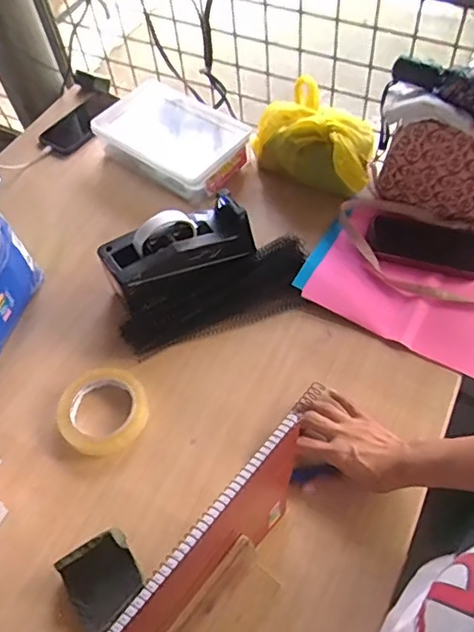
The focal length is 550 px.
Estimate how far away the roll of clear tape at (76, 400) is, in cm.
66.9
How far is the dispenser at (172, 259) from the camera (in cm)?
75.0
